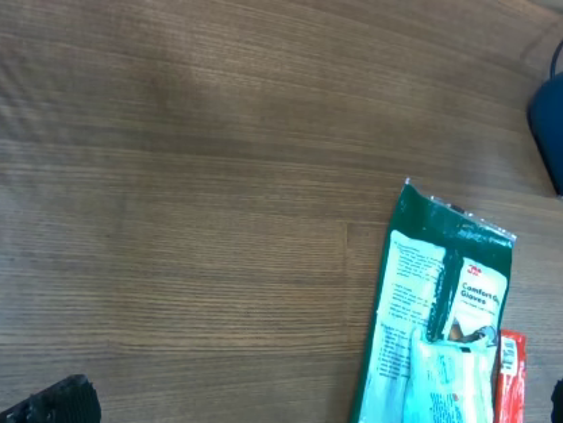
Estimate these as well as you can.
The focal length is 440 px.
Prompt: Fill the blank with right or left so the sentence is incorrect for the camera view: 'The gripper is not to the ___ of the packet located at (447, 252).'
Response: left

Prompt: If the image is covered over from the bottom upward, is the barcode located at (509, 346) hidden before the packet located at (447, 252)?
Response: yes

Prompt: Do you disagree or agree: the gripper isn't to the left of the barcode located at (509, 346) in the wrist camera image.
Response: disagree

